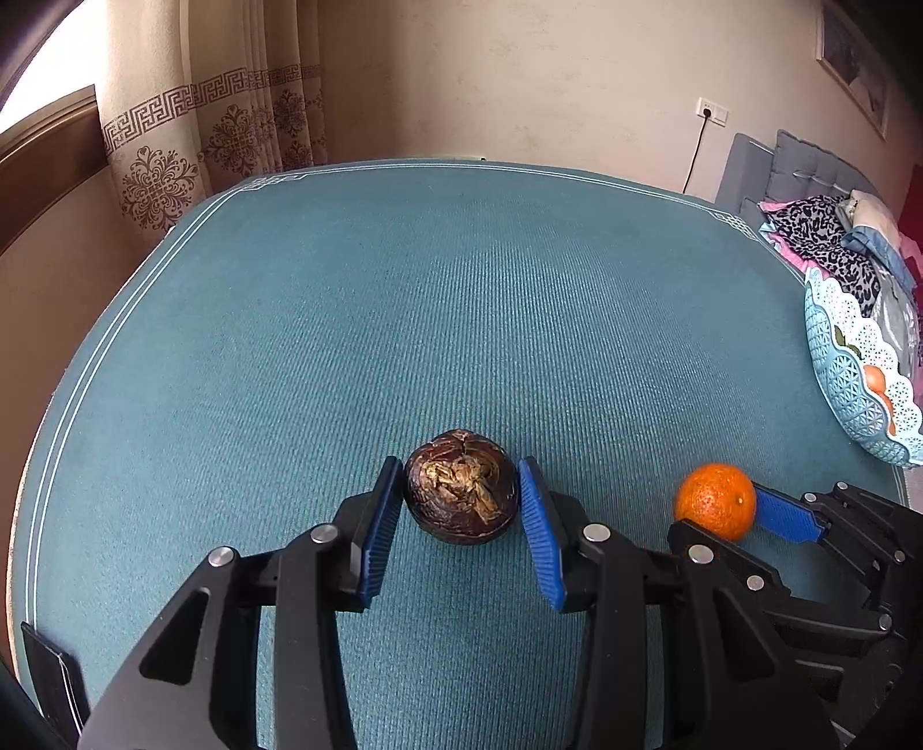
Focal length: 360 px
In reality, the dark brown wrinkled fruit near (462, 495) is 1.4in wide.
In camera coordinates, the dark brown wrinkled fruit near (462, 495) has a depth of 4.0in.
